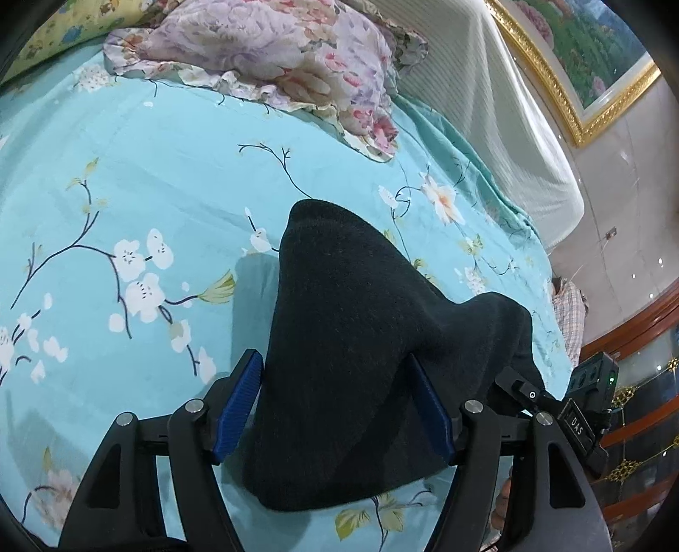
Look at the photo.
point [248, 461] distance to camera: 10.7cm
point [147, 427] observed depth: 6.2cm
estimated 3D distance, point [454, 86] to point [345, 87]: 26.5cm
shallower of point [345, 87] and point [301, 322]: Point [301, 322]
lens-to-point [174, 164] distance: 16.3cm
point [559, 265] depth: 111.4cm
